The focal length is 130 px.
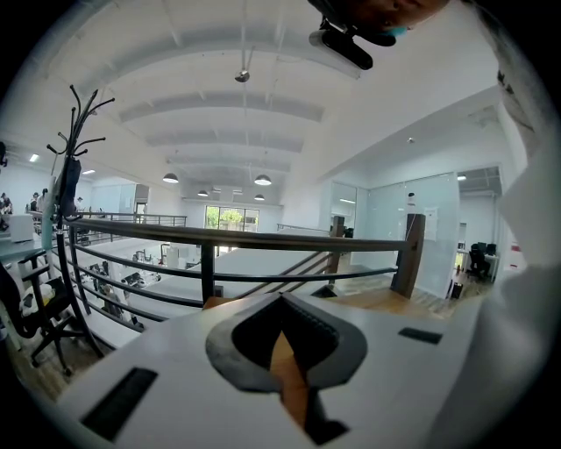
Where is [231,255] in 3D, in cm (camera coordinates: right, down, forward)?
(-87.6, 53.3, 225.3)

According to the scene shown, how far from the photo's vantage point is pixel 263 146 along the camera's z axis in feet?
14.258

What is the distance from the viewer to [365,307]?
554 millimetres

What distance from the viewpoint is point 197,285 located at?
1.874 metres

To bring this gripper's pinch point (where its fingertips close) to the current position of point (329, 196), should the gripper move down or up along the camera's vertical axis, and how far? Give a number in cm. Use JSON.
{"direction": "up", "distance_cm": 86.4}

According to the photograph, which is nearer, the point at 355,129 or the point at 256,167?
the point at 355,129

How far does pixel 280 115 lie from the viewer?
2.939 metres

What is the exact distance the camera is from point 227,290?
7.490 ft

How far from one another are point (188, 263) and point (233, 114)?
8.986 metres

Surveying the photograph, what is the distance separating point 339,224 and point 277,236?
80.44 inches

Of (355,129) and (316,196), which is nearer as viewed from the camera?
(355,129)

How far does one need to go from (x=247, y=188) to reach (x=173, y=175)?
3395 mm

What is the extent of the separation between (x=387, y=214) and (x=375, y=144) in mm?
2515

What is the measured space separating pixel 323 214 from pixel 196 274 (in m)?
3.398

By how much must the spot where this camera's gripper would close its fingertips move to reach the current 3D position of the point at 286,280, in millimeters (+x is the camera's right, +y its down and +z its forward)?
(23, 278, 661)

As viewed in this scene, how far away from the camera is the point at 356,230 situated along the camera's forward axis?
3.784 m

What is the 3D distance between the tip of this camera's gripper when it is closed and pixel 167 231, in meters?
0.745

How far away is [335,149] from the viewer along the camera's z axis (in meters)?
2.297

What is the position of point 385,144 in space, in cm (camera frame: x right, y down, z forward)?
(135.1, -106.0, 129.7)

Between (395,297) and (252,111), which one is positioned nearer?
(395,297)

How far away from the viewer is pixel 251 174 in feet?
21.170

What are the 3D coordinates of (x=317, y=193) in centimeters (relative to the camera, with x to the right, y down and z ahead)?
(103.3, -91.5, 360.7)

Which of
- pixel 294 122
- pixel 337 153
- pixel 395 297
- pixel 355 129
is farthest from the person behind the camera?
pixel 294 122

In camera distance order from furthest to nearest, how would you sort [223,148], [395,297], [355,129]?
[223,148]
[355,129]
[395,297]

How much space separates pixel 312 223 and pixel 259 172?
3865mm

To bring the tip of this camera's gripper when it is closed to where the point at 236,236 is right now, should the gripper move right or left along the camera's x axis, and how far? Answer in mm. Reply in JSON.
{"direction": "left", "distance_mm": 226}

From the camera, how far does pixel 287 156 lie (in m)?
4.980
